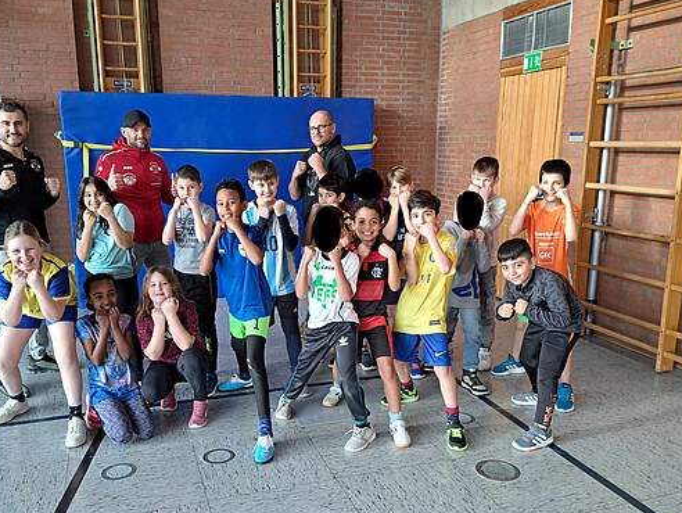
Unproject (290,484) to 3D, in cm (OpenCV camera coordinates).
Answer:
(-23, 106, 279)

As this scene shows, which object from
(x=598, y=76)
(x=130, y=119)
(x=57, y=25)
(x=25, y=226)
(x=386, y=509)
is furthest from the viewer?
(x=57, y=25)

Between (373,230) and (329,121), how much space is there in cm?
130

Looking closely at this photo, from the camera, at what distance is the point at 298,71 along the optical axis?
22.1 ft

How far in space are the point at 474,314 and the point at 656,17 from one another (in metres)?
2.55

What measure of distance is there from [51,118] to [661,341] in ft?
18.5

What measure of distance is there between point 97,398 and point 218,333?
1.97m

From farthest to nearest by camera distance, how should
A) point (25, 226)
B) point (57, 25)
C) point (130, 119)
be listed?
point (57, 25) → point (130, 119) → point (25, 226)

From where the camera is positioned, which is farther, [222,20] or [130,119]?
[222,20]

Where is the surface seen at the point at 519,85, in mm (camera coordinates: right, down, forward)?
(1668, -1602, 5892)

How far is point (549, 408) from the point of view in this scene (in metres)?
3.16

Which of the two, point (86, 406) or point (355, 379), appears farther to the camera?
point (86, 406)

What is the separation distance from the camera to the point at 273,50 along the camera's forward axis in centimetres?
657

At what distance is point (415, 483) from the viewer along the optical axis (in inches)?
111

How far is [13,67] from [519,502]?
5.73 metres

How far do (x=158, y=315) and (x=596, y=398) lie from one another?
268 centimetres

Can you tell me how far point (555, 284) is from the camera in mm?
3118

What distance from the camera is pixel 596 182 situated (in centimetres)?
495

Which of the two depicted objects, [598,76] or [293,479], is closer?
[293,479]

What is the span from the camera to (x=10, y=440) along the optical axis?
3.17 m

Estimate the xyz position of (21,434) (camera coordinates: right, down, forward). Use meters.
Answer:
(-1.74, 0.97, 3.24)

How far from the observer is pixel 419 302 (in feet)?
10.3

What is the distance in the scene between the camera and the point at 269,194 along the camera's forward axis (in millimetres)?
3224
